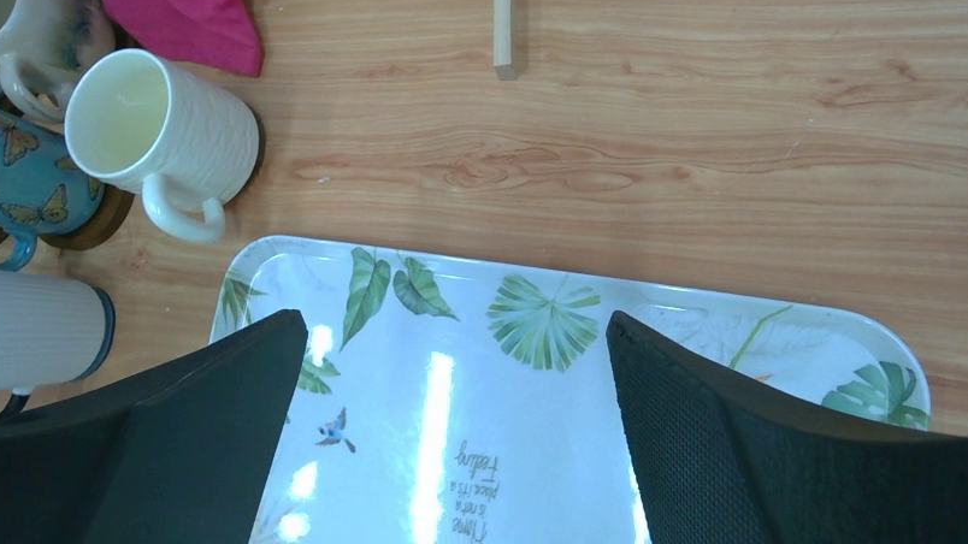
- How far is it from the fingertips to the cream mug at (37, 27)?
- 446 mm
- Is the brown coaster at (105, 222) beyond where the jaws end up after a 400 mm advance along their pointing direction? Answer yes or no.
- no
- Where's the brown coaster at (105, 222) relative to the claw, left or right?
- left
